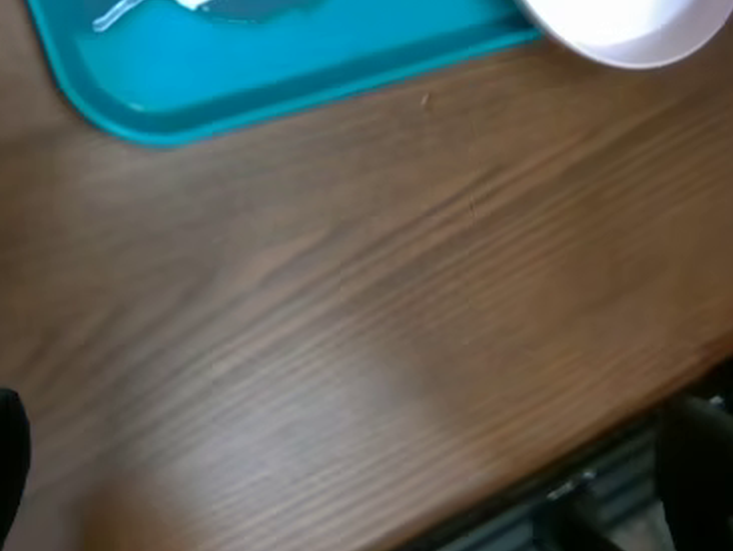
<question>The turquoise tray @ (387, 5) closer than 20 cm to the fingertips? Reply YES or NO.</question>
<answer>NO</answer>
